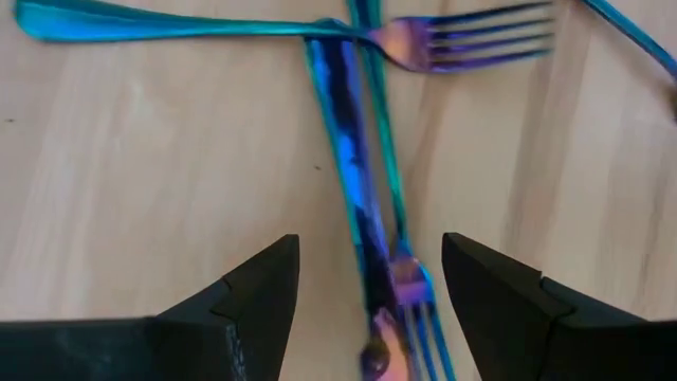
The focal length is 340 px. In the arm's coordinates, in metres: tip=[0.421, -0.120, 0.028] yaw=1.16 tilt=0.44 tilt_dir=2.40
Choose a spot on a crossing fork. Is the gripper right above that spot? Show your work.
Crossing fork: pixel (404, 43)
Where the gripper would land: (355, 246)
Offset right in the picture ≈ 0.022 m
Offset up in the picture ≈ 0.086 m
Picture right, in the arm's axes = (cos(yaw), sin(yaw)) = (cos(1.16), sin(1.16)) = (0.399, 0.917)
Picture up, in the arm's axes = (-sin(yaw), cos(yaw)) = (-0.917, 0.399)
Move = offset right × picture right + offset up × picture up = 0.022 × (0.399, 0.917) + 0.086 × (-0.917, 0.399) = (-0.070, 0.054) m
New position = tip + move = (0.421, -0.120) + (-0.070, 0.054) = (0.351, -0.066) m
Distance to move = √((-0.070)² + 0.054²) = 0.088 m
Lined up (within 0.02 m)? 0.088 ≥ 0.02, so no
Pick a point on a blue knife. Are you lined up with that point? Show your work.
Blue knife: pixel (350, 201)
Where the gripper would land: (355, 246)
Offset right in the picture ≈ -0.002 m
Offset up in the picture ≈ 0.018 m
Picture right, in the arm's axes = (cos(yaw), sin(yaw)) = (cos(1.16), sin(1.16)) = (0.399, 0.917)
Picture up, in the arm's axes = (-sin(yaw), cos(yaw)) = (-0.917, 0.399)
Move = offset right × picture right + offset up × picture up = -0.002 × (0.399, 0.917) + 0.018 × (-0.917, 0.399) = (-0.017, 0.005) m
New position = tip + move = (0.421, -0.120) + (-0.017, 0.005) = (0.404, -0.115) m
Distance to move = √((-0.017)² + 0.005²) = 0.018 m
Lined up (within 0.02 m)? 0.018 < 0.02, so yes
